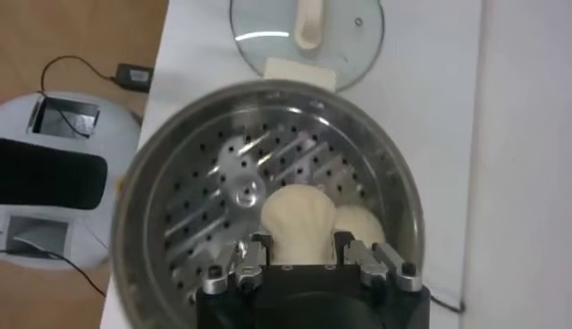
Q1. Is the distance from the camera to pixel (238, 161) smaller than the distance from the camera to pixel (277, 41)?
A1. yes

Q2. between pixel (104, 200) and pixel (273, 296) which is further from camera
A2. pixel (104, 200)

Q3. What is the depth value of pixel (109, 86)?
A3. 47.5 in

Q4. Can you estimate how far pixel (109, 86) is from pixel (273, 296)?
A4. 53.4 in

Q5. Check whether the distance from the camera to pixel (89, 63) is below 20 in.
A5. no

Q6. Distance of pixel (71, 66) from the lens?
A6. 47.0 in

